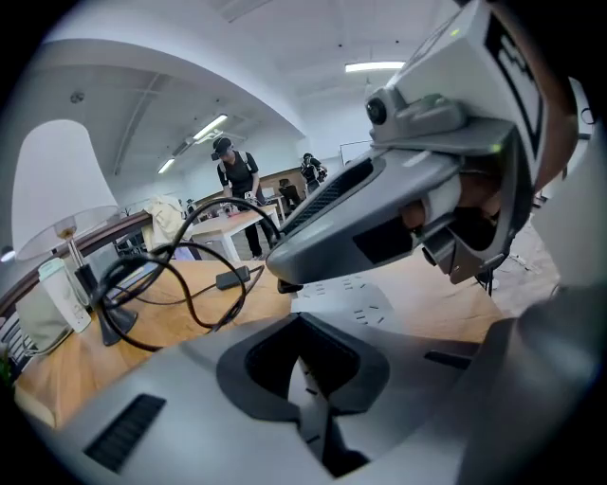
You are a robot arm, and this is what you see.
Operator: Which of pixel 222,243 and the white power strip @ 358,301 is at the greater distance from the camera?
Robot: Pixel 222,243
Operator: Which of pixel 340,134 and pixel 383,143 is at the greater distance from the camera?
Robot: Pixel 340,134
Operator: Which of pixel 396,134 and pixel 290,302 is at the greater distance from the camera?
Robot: Pixel 290,302
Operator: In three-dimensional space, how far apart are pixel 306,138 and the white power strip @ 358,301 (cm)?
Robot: 410.4 cm
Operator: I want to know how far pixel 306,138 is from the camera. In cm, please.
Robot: 318.7 cm
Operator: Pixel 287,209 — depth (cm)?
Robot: 393.1 cm
